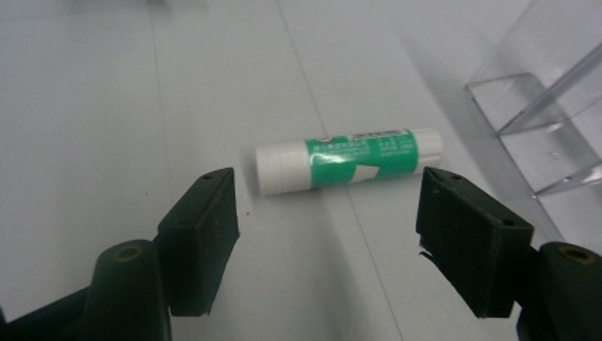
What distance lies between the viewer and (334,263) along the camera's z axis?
155 mm

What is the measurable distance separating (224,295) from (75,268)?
0.07 meters

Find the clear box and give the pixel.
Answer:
(543, 107)

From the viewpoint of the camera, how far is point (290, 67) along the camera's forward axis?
210 mm

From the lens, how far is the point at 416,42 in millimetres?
228

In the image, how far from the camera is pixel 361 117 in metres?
0.20

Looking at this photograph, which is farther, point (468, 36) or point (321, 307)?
point (468, 36)

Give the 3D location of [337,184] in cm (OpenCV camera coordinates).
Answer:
(1.9, 0.7, 16.2)

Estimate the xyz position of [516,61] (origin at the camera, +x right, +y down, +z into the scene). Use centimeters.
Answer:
(11.8, -6.0, 17.1)

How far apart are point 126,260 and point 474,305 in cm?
7.9

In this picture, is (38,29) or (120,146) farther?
(38,29)

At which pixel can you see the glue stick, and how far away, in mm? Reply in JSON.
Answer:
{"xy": [348, 158], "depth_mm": 155}

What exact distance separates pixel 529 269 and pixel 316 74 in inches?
6.68

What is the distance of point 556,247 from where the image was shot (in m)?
0.07

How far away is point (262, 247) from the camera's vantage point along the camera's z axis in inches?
6.14

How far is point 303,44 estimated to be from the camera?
0.22 meters

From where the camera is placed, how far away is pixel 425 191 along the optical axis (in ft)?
0.31

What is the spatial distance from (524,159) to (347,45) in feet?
0.44

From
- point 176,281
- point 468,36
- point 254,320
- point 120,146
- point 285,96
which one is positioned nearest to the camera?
point 176,281
